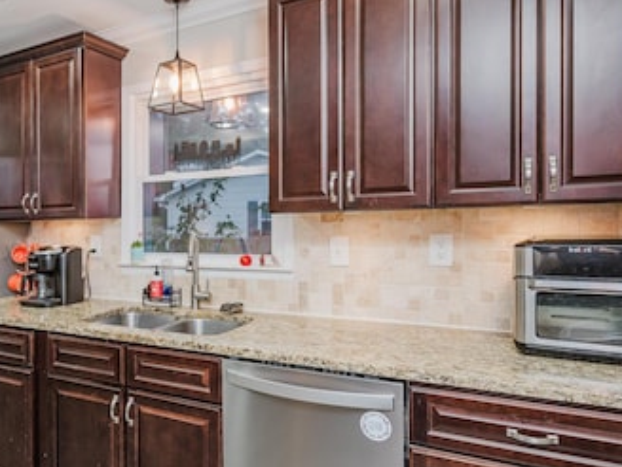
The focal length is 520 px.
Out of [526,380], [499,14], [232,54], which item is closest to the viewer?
[526,380]

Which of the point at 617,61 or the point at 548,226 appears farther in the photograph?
the point at 548,226

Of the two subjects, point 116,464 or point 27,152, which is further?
point 27,152

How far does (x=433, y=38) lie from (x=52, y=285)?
2.25m

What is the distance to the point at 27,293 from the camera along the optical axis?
2845 millimetres

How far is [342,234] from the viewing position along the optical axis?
2.52 m

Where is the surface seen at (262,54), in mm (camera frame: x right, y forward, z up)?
(-262, 2634, 889)

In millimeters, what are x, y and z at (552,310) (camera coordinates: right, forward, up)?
(744, 1847, -250)

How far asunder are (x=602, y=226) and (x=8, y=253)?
3.05 metres

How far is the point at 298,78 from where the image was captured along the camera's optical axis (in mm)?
2188

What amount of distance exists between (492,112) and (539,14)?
1.08 ft

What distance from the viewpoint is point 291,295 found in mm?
2592

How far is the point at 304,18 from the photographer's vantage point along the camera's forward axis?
2184 millimetres

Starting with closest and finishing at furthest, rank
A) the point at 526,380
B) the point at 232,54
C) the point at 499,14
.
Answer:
the point at 526,380, the point at 499,14, the point at 232,54

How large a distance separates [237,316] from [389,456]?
3.47 feet

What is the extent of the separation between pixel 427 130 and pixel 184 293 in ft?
5.05

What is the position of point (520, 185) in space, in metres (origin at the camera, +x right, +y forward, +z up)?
(0.67, 1.92, 0.16)

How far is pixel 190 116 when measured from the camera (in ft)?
9.53

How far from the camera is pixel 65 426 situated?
7.23 ft

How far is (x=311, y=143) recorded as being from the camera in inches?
85.2

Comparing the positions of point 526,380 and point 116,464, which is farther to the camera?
point 116,464

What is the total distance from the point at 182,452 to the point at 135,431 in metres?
0.24

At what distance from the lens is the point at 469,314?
2301mm
